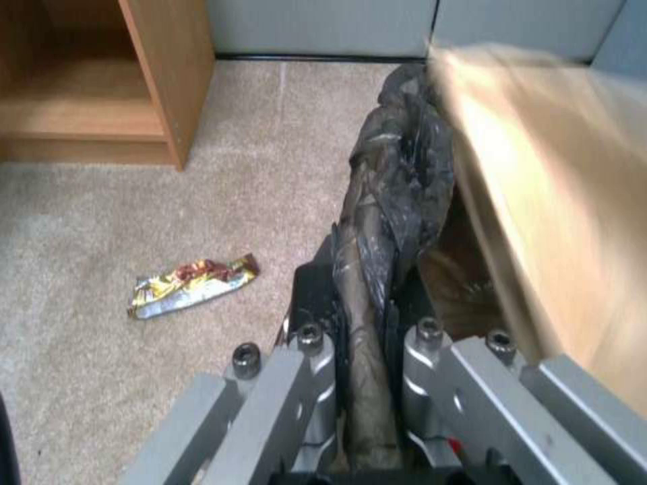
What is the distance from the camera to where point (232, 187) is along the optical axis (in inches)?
25.67

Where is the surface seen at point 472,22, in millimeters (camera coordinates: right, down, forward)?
(359, -398, 767)

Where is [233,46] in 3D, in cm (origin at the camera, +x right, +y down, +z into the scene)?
(-22.2, -38.2, 83.2)

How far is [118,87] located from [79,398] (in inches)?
18.82

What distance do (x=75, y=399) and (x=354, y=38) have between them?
78.2 cm

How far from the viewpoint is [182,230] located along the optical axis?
60.6cm

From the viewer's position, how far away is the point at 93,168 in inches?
26.61

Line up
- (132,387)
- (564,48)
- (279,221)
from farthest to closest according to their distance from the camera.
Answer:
1. (564,48)
2. (279,221)
3. (132,387)

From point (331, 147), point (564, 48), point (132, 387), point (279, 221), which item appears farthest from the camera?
point (564, 48)

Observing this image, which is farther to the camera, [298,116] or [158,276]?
[298,116]

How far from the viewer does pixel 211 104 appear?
770 millimetres

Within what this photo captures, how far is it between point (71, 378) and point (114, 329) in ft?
0.240

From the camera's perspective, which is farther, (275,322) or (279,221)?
(279,221)

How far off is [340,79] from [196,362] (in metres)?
0.595

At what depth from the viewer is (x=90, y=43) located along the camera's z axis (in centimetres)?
76.4

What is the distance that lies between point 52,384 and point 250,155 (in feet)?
1.447

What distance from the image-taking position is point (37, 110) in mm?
648

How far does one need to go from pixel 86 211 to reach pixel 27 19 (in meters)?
0.404

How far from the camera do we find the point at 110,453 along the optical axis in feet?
1.439

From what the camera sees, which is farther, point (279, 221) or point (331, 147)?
point (331, 147)

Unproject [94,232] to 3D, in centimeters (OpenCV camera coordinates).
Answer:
(-41.8, -2.0, 60.3)

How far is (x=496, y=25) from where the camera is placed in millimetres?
768

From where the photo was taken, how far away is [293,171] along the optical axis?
0.670 meters
